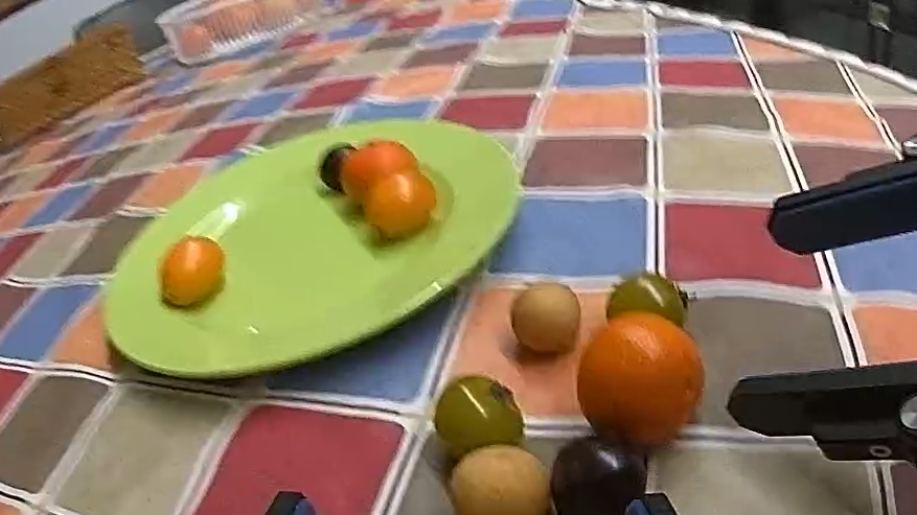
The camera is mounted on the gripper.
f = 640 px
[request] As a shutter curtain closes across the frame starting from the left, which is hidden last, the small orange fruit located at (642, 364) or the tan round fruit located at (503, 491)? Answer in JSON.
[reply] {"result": "the small orange fruit"}
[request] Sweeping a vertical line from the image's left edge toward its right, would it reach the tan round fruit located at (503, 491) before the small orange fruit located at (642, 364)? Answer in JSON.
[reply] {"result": "yes"}
